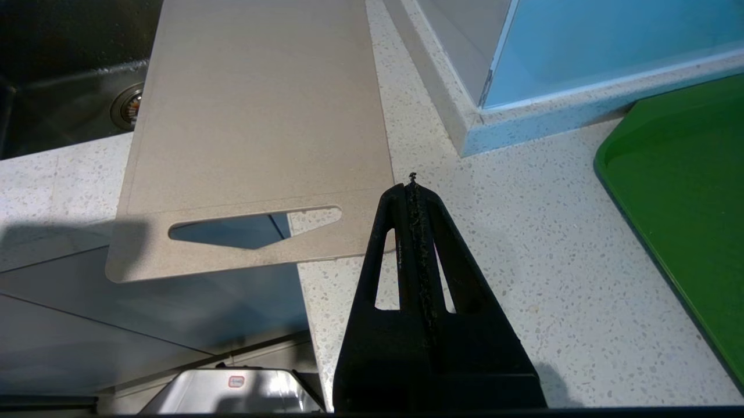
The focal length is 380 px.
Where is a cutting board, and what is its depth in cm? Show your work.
Position in the image: (259, 141)
Endpoints: (133, 141), (386, 141)
Size in pixels = 386 − 133 = 253 px
Physical size ≈ 23.0 cm
Distance = focal length × physical size ÷ size in pixels = 380 × 23.0 ÷ 253 = 34.5 cm
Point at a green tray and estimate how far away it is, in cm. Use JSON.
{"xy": [670, 154], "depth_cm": 34.5}
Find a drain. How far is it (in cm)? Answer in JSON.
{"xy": [125, 106], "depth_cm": 66.4}
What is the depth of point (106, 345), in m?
0.579
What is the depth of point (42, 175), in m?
0.327
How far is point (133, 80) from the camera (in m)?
0.689
